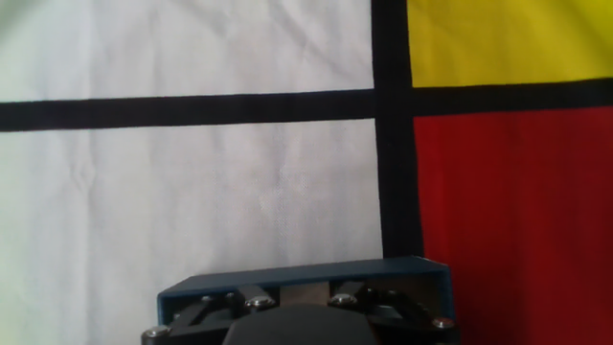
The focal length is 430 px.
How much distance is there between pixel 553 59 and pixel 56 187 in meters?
0.353

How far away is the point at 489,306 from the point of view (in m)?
0.287

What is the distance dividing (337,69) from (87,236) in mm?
201

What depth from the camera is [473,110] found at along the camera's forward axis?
0.303 meters

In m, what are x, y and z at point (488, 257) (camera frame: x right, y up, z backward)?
(0.120, -0.059, -0.291)

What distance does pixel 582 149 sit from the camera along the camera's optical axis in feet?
0.991

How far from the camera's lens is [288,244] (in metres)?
0.288

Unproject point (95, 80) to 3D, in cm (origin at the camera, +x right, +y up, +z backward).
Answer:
(-14.6, 6.0, -29.7)

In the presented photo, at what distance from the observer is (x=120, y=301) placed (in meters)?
0.280

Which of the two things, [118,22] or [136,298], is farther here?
[118,22]

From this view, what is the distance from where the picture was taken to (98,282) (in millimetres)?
281

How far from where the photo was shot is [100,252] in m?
0.283

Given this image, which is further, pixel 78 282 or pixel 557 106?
pixel 557 106

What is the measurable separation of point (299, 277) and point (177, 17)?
203 millimetres

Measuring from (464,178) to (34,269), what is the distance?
0.290 m

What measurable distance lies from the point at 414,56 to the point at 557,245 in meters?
0.162

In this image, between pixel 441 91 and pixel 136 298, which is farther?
pixel 441 91

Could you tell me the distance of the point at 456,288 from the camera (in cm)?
28.8

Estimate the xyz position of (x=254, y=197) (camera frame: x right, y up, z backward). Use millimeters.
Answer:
(-37, -20, -291)

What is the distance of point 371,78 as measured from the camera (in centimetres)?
30.3
